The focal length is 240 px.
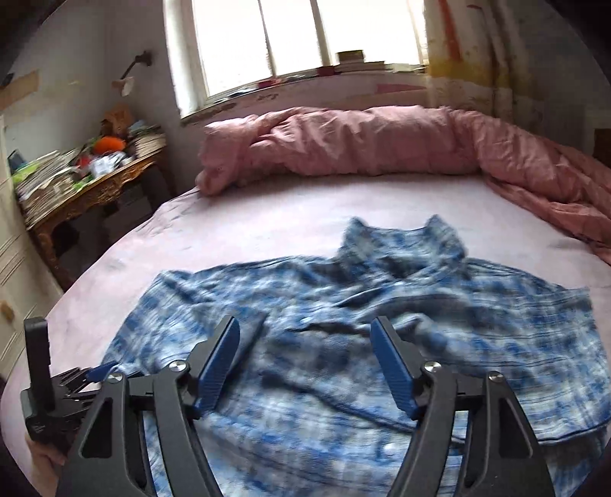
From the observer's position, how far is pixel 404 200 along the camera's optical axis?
0.48m

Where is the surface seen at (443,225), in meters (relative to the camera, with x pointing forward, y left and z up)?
(0.311, -0.212, 0.050)

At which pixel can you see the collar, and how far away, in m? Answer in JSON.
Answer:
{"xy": [404, 244], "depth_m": 0.344}

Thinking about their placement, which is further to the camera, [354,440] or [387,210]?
[387,210]

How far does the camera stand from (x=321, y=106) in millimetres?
830

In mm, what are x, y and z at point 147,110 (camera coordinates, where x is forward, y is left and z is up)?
(995, 962, 909)

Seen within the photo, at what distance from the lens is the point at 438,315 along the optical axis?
0.22 m

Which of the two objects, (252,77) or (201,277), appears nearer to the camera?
(201,277)

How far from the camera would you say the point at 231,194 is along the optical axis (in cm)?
69.1

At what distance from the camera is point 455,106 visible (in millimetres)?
586

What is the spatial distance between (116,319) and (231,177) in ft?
1.74

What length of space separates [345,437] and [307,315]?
13.7 cm

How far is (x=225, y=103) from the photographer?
3.019 feet

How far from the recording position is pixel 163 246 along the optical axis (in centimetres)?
49.8

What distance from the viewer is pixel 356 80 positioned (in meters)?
0.73

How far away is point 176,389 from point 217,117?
4.062ft

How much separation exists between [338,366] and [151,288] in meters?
0.32

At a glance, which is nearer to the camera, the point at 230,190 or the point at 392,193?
the point at 392,193
